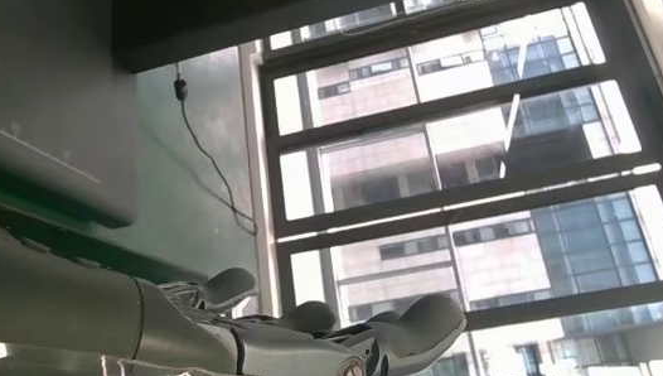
Q: Does the gap between the lens and the surface at (x=570, y=357) exceed 5.8 m? (Y/N)
A: N
Q: Looking at this photo, would you say the surface at (x=37, y=78) is nearer to the camera than the surface at (x=105, y=193)? (Y/N)
A: Y
Q: Which one is more distant from the lens: the surface at (x=115, y=196) or the surface at (x=305, y=41)? Reply in plain English.
A: Of the surface at (x=115, y=196) and the surface at (x=305, y=41), the more distant from the viewpoint is the surface at (x=305, y=41).
